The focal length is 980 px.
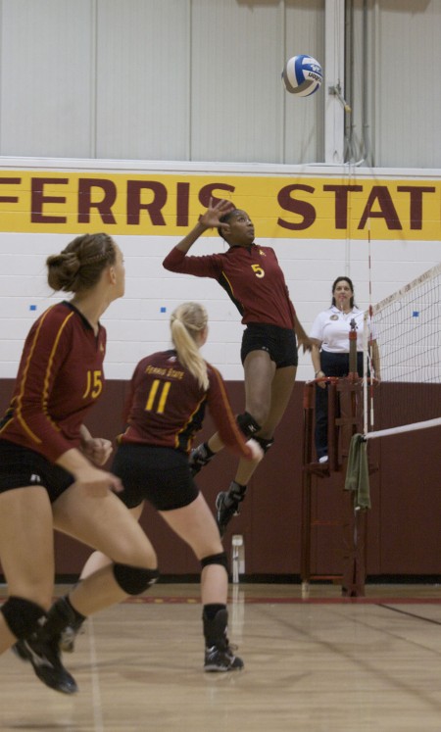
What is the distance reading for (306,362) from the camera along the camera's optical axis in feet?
38.0

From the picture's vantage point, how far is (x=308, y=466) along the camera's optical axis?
1025cm

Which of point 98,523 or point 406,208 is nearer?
point 98,523

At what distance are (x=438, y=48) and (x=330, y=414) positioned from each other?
5.53 metres

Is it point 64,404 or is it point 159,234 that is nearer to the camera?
point 64,404

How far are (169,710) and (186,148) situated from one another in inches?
363

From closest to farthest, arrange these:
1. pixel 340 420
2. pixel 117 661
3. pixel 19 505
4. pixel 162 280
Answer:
pixel 19 505 < pixel 117 661 < pixel 340 420 < pixel 162 280

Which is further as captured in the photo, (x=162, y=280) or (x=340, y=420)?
(x=162, y=280)

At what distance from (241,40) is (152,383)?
28.0 ft

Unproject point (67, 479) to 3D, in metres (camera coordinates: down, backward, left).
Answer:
(0.43, -3.68, 0.57)

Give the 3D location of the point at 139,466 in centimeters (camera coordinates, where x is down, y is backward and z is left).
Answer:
(49, -473, 39)

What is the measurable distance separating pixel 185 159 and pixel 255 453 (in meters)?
7.94

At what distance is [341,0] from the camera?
12.3 meters

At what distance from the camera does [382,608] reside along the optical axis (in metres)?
8.27

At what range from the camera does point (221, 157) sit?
12.1 metres

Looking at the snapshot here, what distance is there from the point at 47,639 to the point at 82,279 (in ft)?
4.64

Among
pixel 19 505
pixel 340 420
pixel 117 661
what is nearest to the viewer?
pixel 19 505

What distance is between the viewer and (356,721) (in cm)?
365

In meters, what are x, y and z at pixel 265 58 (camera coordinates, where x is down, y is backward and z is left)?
(-3.86, -12.34, -0.56)

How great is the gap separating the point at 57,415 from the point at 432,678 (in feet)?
7.55

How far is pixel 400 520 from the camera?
11250 mm

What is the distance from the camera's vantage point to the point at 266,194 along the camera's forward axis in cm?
1190

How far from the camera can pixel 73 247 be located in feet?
12.8
